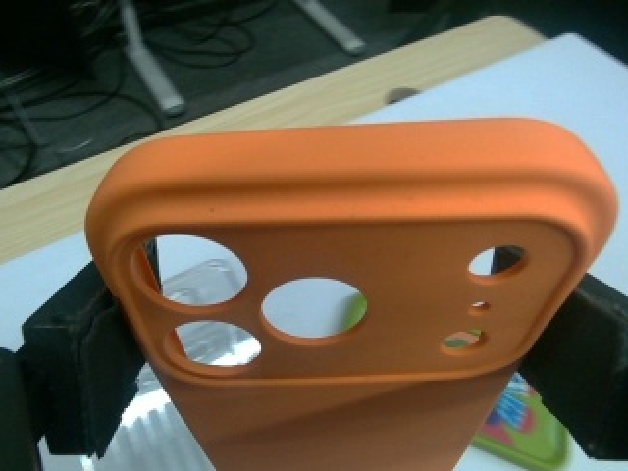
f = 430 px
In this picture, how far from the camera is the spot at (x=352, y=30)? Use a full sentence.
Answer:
The spot at (x=352, y=30) has a depth from the camera of 1.7 meters.
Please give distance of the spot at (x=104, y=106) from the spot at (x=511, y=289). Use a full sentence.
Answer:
The estimated distance from the spot at (x=511, y=289) to the spot at (x=104, y=106) is 1.6 meters.
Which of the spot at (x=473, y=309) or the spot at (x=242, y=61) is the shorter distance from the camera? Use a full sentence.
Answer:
Of the two, the spot at (x=473, y=309) and the spot at (x=242, y=61), the one nearest the camera is the spot at (x=473, y=309).
